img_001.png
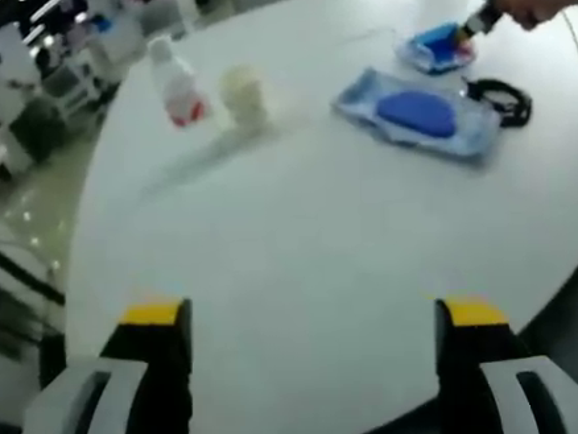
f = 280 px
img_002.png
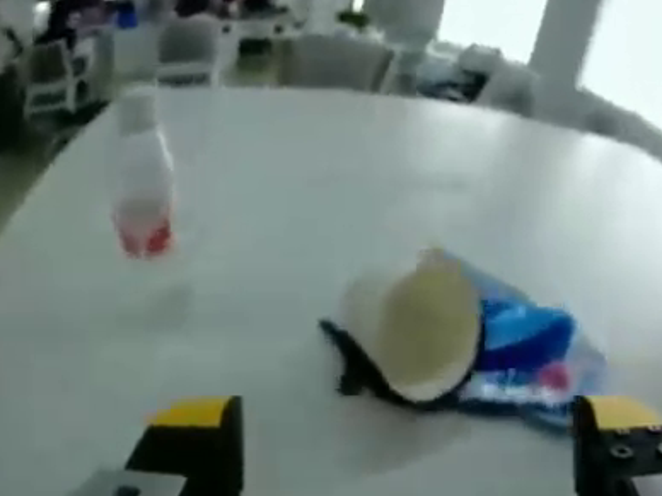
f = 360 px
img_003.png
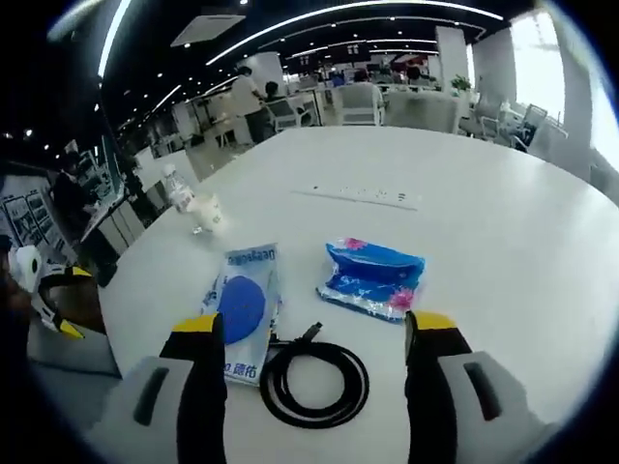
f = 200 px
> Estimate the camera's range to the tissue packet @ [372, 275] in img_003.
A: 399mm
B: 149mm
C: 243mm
C
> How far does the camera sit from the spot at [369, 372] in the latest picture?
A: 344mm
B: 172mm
B
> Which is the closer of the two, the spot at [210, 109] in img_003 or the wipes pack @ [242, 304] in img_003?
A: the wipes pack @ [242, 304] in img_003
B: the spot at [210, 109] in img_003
A
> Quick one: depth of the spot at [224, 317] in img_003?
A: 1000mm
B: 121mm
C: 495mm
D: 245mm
D
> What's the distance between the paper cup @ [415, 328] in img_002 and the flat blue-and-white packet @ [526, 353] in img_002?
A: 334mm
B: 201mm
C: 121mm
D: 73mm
C
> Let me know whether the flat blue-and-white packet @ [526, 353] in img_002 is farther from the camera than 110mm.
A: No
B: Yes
B
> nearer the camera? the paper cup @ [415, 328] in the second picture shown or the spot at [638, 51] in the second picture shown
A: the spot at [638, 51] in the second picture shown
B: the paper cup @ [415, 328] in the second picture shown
B
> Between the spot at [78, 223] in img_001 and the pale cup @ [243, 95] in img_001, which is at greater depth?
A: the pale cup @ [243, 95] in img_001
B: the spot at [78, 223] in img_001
B
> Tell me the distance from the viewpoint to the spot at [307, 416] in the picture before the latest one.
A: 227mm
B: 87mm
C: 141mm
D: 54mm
A
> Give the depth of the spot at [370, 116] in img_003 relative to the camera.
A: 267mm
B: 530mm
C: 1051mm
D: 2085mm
D
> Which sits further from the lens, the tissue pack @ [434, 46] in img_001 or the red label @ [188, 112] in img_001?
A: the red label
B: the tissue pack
B
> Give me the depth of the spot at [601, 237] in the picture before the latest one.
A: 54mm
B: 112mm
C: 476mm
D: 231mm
C
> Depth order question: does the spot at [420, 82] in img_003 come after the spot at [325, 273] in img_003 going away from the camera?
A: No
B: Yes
B
